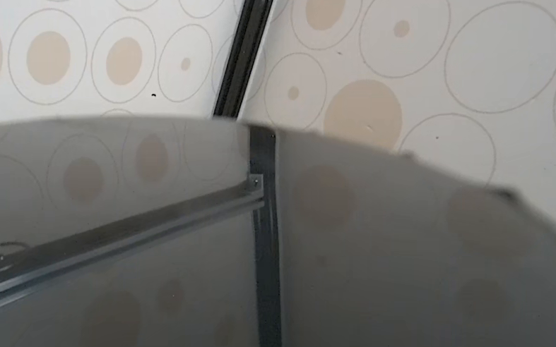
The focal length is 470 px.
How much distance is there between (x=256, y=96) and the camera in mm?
792

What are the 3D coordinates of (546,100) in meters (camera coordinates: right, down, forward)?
(0.256, -0.061, 0.592)

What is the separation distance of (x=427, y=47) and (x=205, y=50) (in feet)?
0.94

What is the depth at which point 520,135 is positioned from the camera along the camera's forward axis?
606 mm

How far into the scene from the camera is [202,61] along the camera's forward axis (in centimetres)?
73.8

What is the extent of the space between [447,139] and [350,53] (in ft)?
0.53

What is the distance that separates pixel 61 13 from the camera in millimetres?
527

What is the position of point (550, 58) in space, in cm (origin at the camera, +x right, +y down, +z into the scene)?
(25.5, -9.8, 58.8)

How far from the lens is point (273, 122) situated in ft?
2.56

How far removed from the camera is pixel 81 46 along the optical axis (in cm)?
56.4

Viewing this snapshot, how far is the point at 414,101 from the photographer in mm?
663

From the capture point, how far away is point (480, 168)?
628 millimetres

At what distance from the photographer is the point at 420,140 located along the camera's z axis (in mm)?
662

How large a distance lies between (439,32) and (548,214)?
0.22m

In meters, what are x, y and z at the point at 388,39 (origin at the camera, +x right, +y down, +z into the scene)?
(0.123, -0.148, 0.675)

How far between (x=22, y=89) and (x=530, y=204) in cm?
57.6
